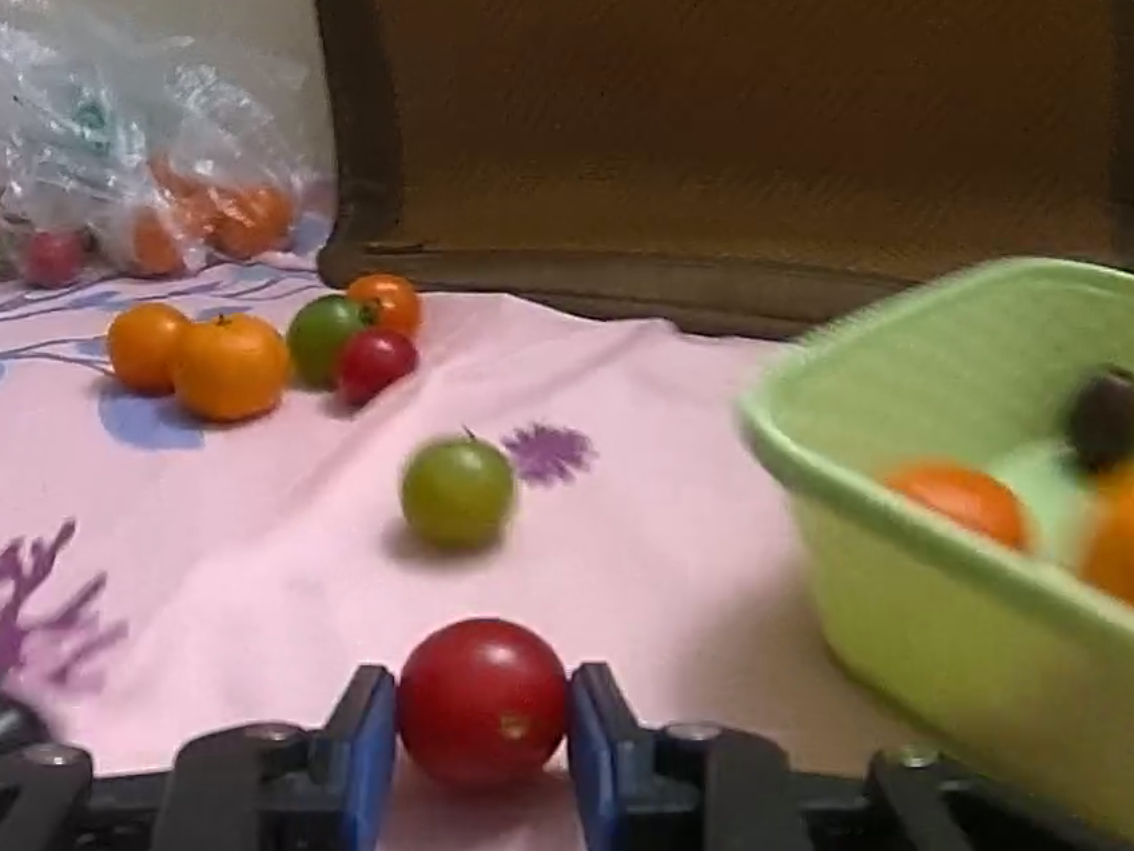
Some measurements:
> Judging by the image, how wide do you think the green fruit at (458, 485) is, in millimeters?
approx. 26 millimeters
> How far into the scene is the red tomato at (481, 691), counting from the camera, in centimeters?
approx. 13 centimeters
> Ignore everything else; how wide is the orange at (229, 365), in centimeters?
approx. 4 centimeters
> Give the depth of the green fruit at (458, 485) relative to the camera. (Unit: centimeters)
approx. 23 centimeters
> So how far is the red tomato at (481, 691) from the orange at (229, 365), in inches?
approx. 7 inches
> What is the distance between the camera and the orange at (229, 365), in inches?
approx. 12 inches
